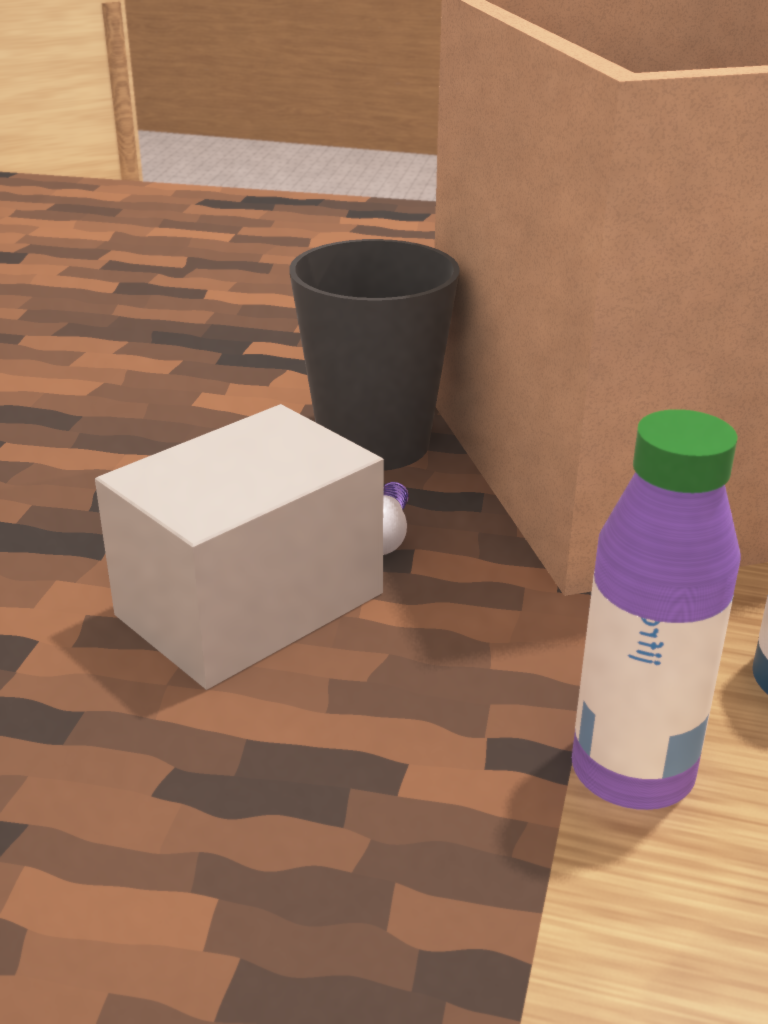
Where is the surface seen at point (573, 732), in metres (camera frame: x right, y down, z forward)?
(0.072, 0.084, 0.453)

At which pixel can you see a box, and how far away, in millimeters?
[242,540], 451 millimeters

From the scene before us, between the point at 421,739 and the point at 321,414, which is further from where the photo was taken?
the point at 321,414

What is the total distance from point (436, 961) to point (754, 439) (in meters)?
0.27

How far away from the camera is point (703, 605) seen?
0.37 m

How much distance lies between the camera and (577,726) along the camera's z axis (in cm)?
42.7

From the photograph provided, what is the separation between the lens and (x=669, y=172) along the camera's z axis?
433 mm

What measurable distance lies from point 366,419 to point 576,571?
142mm

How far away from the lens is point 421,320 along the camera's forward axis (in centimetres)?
57.0

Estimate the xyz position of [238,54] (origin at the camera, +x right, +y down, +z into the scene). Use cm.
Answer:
(-49.0, -154.1, 399.0)

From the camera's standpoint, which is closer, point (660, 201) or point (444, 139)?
point (660, 201)

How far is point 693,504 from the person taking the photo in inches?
14.24

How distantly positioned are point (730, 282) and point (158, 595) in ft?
0.84

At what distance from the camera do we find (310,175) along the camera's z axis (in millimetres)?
3780

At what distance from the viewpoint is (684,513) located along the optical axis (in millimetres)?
362

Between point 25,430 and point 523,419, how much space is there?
0.28 meters

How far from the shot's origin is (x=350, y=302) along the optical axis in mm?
558

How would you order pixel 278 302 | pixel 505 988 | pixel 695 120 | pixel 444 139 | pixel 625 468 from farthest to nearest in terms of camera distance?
pixel 278 302
pixel 444 139
pixel 625 468
pixel 695 120
pixel 505 988
